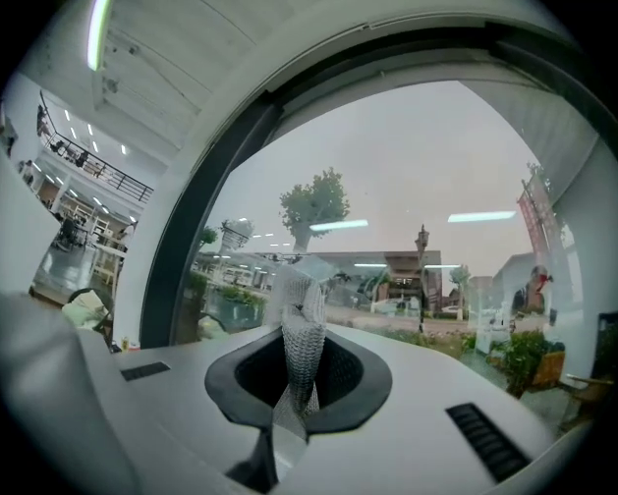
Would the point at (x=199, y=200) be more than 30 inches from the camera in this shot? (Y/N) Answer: N
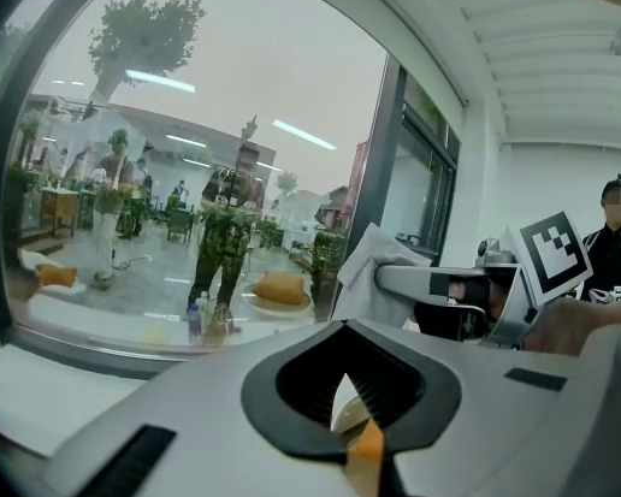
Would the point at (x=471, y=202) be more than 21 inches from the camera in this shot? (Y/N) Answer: Y
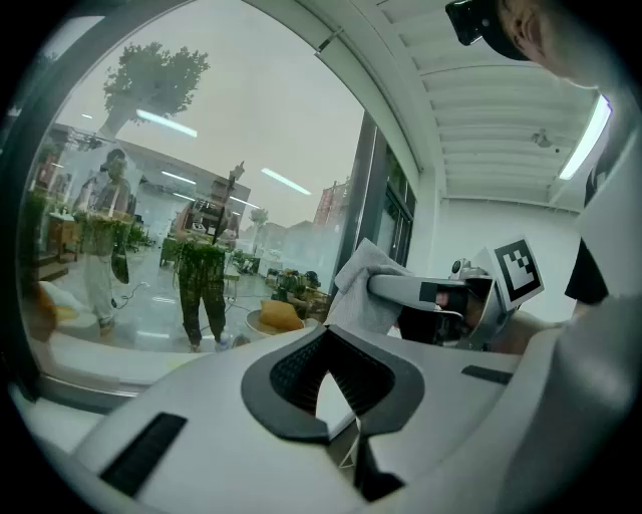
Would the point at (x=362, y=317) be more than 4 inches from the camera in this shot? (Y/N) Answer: Y
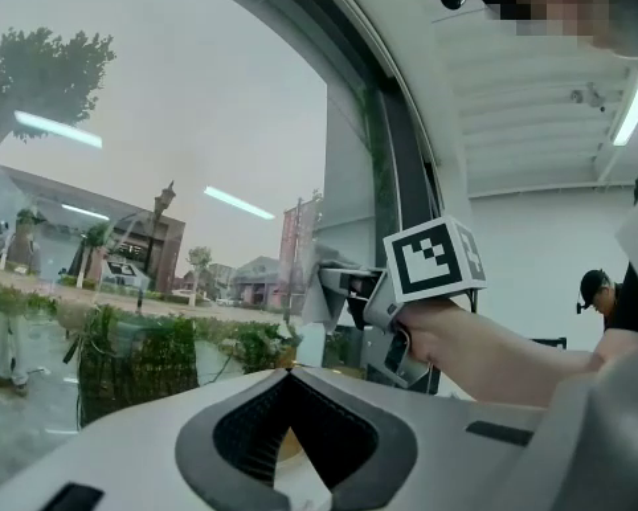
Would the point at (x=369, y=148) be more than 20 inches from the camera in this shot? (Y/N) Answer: Y
